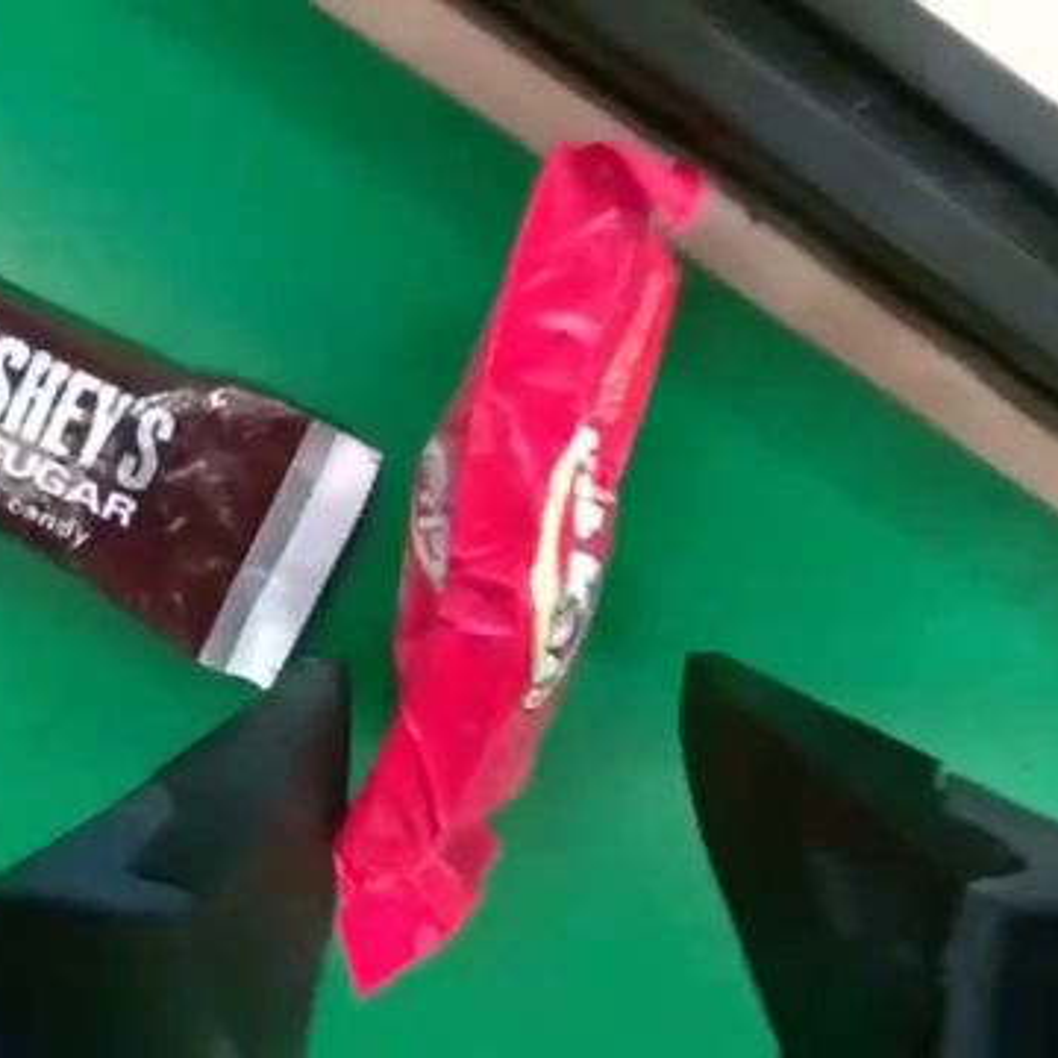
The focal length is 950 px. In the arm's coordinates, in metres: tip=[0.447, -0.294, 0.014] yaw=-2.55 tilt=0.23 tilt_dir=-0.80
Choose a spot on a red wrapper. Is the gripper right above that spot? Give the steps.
Red wrapper: pixel (527, 454)
Going straight down, the gripper lands at: (534, 691)
Gap right in the picture ≈ -0.003 m
Gap up in the picture ≈ 0.028 m
Picture right, in the arm's axes = (cos(yaw), sin(yaw)) = (cos(-2.55), sin(-2.55)) = (-0.830, -0.558)
Picture up, in the arm's axes = (-sin(yaw), cos(yaw)) = (0.558, -0.830)
Move = gap right × picture right + gap up × picture up = -0.003 × (-0.830, -0.558) + 0.028 × (0.558, -0.830) = (0.018, -0.022) m
New position = tip + move = (0.447, -0.294) + (0.018, -0.022) = (0.465, -0.316) m
Length of the move = √(0.018² + (-0.022)²) = 0.028 m
Lined up (within 0.02 m)? 0.028 ≥ 0.02, so no
